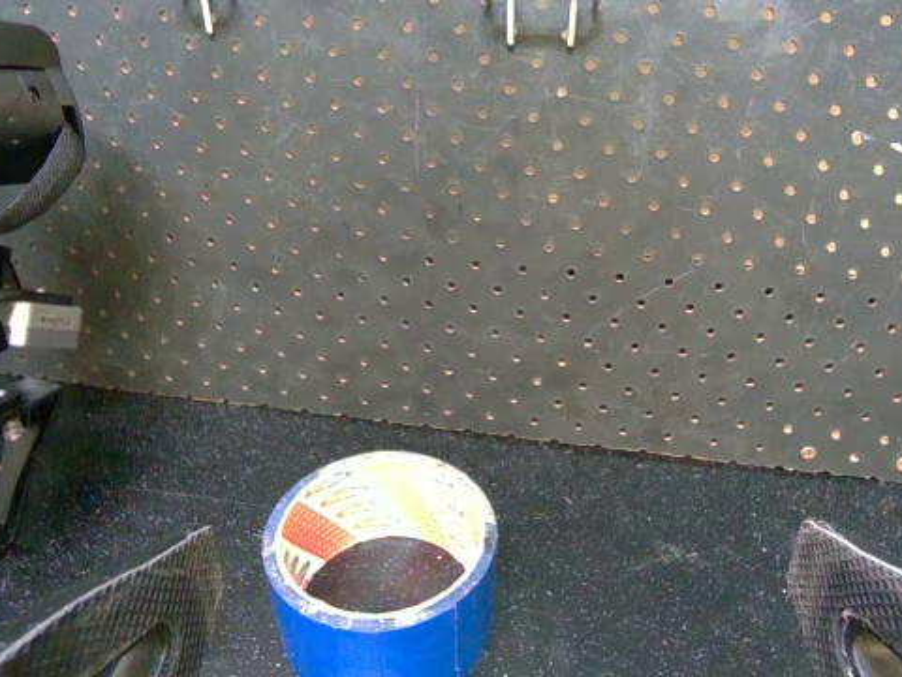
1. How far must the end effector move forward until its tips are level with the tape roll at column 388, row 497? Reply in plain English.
The forward offset of the tape roll from the gripper's fingertips along the gripper's axis is 0.141 m.
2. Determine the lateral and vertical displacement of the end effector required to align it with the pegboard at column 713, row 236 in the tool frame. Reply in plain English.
The sideways and vertical offset from the gripper's axis to the pegboard at column 713, row 236 is 0.100 m to the right and 0.026 m down.
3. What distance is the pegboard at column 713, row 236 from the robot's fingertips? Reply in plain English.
The gap between the jaw tips and the pegboard is about 0.253 m.
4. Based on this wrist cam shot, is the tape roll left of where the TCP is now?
Yes
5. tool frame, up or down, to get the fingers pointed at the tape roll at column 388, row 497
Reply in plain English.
In the tool frame, pointing straight at the tape roll at column 388, row 497 requires the gripper to move down.
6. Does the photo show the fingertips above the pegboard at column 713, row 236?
No.
